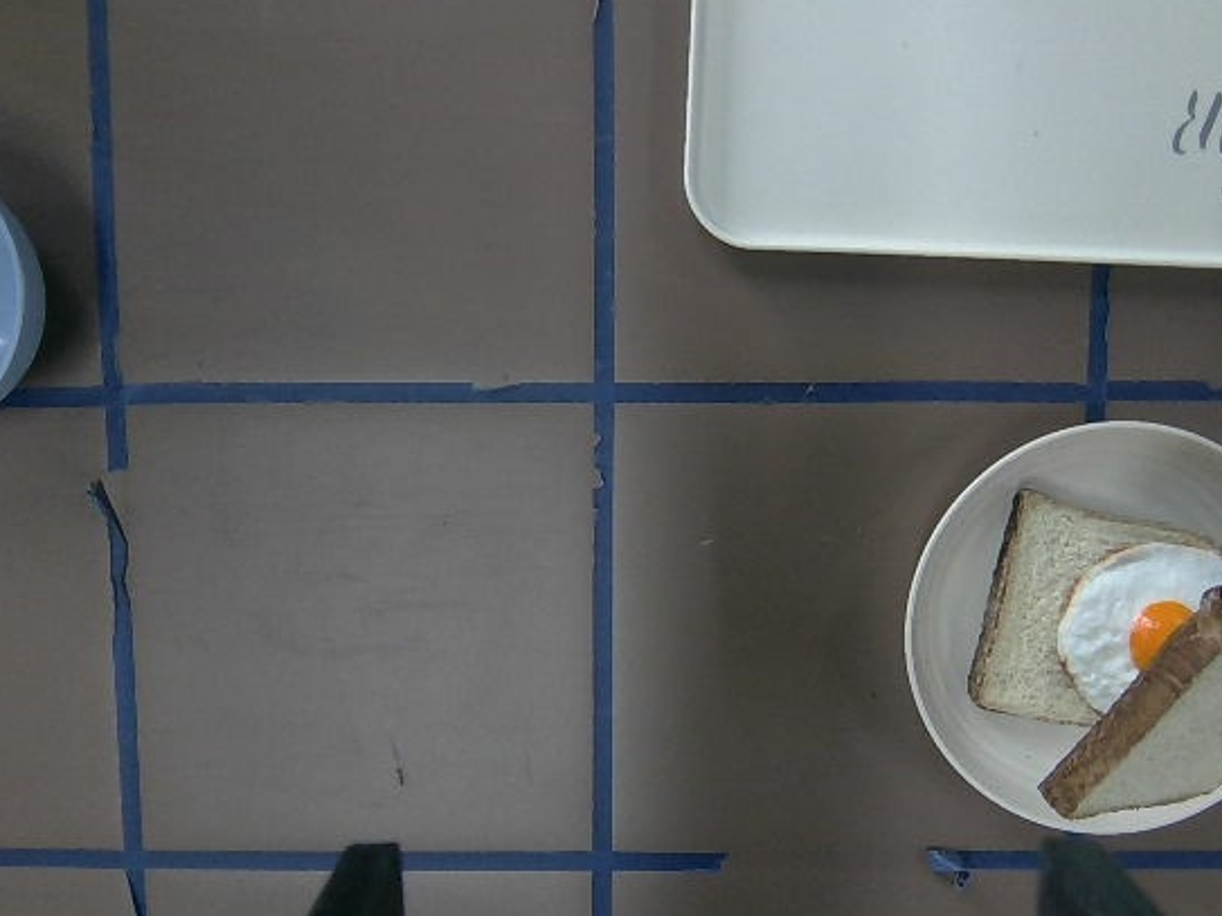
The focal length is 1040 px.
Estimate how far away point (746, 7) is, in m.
0.493
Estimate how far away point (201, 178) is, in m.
0.504
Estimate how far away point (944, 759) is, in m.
0.530
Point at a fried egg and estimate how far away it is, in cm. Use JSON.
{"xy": [1137, 622], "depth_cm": 49.3}
